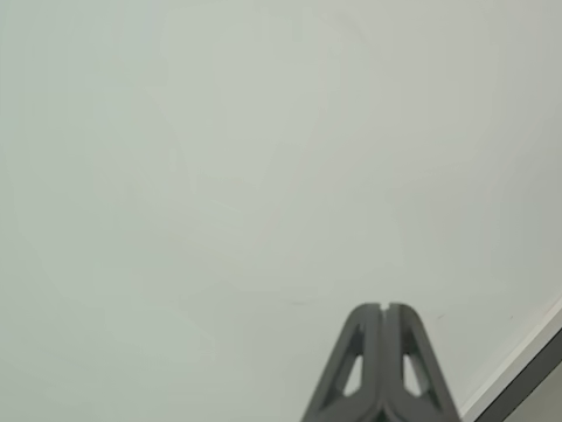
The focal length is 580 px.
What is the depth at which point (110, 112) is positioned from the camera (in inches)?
25.59

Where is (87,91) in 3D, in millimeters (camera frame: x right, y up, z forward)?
(-191, 117, 643)

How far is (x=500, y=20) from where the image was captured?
56.8 centimetres

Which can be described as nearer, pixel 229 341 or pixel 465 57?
pixel 465 57

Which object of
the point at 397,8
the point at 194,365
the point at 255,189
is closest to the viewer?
the point at 397,8

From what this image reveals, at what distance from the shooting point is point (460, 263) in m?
0.683

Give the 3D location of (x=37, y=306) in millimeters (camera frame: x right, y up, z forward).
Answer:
(-295, -121, 762)

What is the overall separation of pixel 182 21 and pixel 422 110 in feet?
0.822

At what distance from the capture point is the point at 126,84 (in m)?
0.636

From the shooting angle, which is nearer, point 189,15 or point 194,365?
point 189,15

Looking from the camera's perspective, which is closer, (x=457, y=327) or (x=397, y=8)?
(x=397, y=8)

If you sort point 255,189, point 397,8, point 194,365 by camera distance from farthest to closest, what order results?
point 194,365
point 255,189
point 397,8

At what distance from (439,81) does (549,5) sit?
0.129m

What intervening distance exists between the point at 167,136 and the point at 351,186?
7.92 inches

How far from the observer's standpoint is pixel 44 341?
78.4cm

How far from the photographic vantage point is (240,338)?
0.757 m

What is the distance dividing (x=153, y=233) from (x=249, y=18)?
0.869 ft

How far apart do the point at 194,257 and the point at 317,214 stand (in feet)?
0.514

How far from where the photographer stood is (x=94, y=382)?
0.809 metres

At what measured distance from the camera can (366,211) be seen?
666mm

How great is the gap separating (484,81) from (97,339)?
22.37 inches

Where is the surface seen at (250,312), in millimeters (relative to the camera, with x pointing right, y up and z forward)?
(-38, -129, 739)

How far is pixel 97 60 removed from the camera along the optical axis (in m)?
0.629
